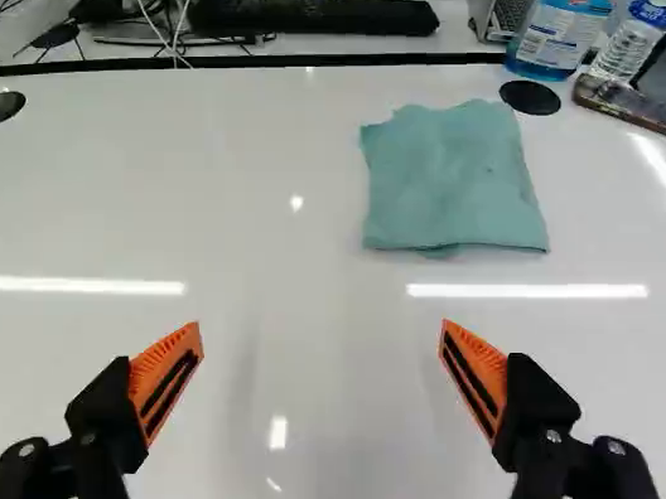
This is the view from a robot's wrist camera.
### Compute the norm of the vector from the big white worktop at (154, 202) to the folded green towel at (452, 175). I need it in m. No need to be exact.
Best guess: 0.35 m.

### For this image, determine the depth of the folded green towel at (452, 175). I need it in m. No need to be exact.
About 0.35 m.

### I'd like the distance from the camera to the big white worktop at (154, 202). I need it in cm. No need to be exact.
Roughly 35 cm from the viewpoint.

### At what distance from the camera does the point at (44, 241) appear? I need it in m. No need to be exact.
Roughly 0.31 m from the viewpoint.

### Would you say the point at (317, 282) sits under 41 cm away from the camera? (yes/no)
Yes

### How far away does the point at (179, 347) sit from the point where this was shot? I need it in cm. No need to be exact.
The depth is 15 cm.

